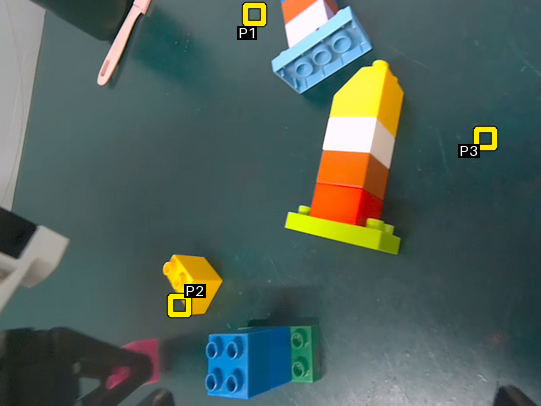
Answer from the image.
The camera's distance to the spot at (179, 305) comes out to 299 mm.
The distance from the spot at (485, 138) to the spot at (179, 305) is 263 mm.
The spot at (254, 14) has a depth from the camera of 322 mm.
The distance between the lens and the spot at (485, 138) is 170 mm.
